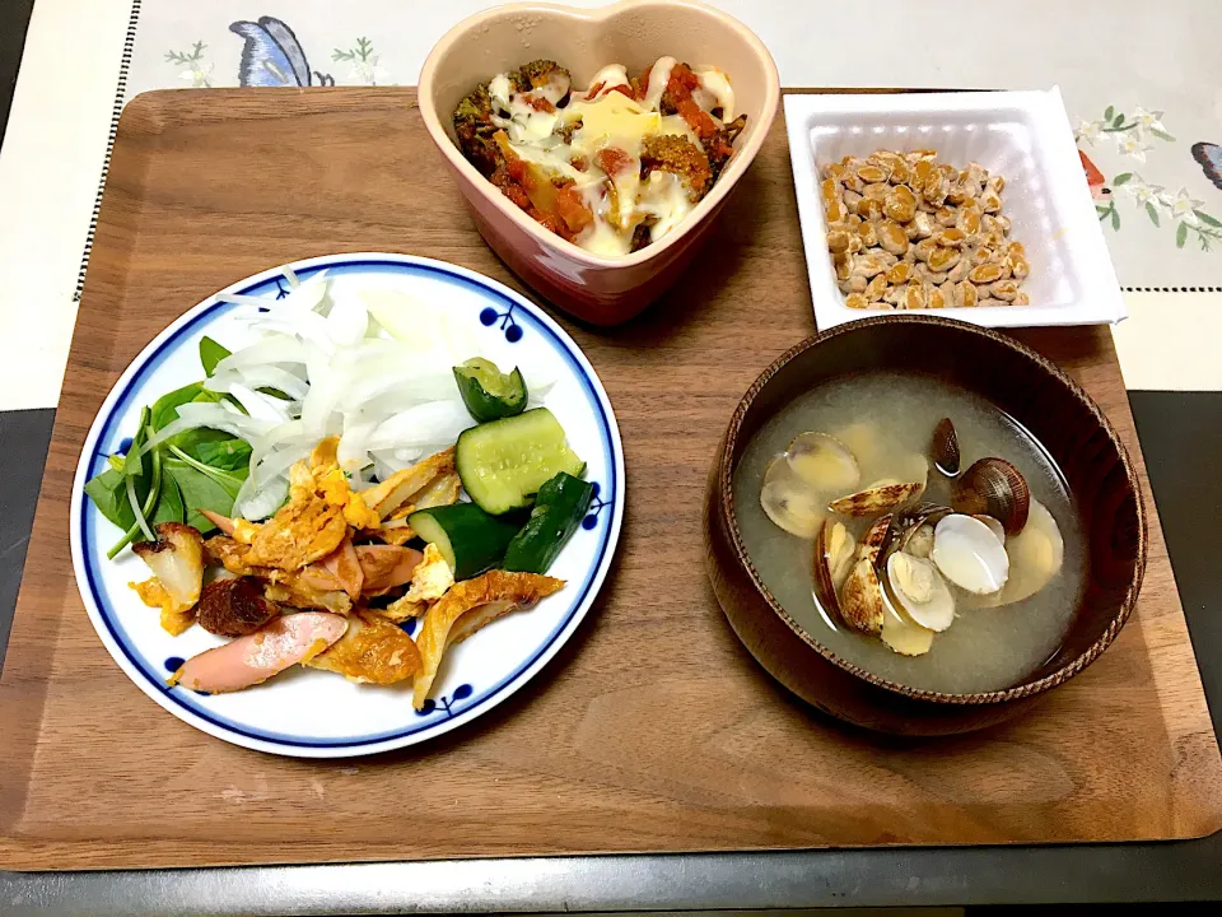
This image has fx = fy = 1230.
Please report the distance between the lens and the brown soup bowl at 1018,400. About 38.0 centimetres
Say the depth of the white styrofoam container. About 47.9 centimetres
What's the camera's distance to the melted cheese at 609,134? About 41.6 centimetres
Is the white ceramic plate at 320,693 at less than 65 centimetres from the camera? Yes
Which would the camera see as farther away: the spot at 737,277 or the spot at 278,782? The spot at 737,277
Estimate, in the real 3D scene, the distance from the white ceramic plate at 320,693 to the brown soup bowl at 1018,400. About 23.5 centimetres
